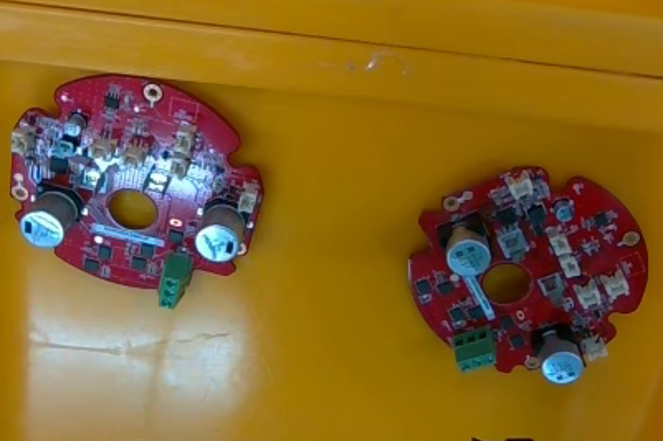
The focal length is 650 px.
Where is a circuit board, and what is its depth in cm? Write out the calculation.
Position in the image: (574, 258)
Opposite edges: (411, 279), (647, 255)
Span in pixels = √((647 − 411)² + (279 − 255)²) = 237 px
Real span ≈ 9.1 cm
Distance = focal length × real span / span in pixels = 650 × 9.1 / 237 = 25.0 cm
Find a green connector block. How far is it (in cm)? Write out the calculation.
Position in the image: (177, 273)
Opposite edges: (168, 308), (181, 253)
Span in pixels = √((181 − 168)² + (308 − 253)²) = 57 px
Real span ≈ 2.1 cm
Distance = focal length × real span / span in pixels = 650 × 2.1 / 57 = 23.9 cm
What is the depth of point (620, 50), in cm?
17.1
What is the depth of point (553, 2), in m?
0.175
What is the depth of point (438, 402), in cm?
28.8
